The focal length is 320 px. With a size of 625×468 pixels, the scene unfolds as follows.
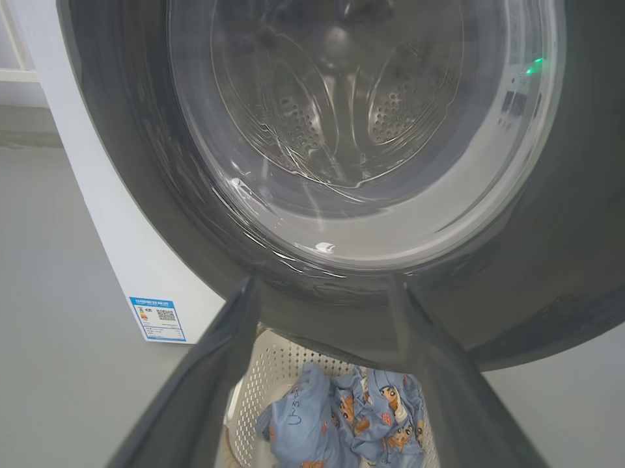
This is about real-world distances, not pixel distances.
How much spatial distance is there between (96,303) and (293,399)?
1.524 ft

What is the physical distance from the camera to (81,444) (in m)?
0.450

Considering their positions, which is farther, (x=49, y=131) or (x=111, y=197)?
(x=49, y=131)

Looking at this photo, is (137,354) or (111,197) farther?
(137,354)

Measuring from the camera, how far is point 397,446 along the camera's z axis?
1.358 ft

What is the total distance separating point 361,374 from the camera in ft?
1.513

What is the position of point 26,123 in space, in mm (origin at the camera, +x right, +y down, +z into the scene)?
(-901, -348, 1019)

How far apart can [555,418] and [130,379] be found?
27.45 inches

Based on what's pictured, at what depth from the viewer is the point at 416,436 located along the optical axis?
1.430 ft

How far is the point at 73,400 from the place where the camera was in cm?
49.7

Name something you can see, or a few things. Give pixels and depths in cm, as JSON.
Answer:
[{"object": "clothes", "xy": [361, 416], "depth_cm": 45.5}]

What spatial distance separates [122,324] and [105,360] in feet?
0.241

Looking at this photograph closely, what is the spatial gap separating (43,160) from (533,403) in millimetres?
1455

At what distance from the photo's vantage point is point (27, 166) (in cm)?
102.4

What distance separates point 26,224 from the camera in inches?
32.88

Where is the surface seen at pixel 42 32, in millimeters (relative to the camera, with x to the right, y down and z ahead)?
(-243, -181, 285)

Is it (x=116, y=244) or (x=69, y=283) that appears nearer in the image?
(x=116, y=244)

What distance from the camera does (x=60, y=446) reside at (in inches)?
17.57
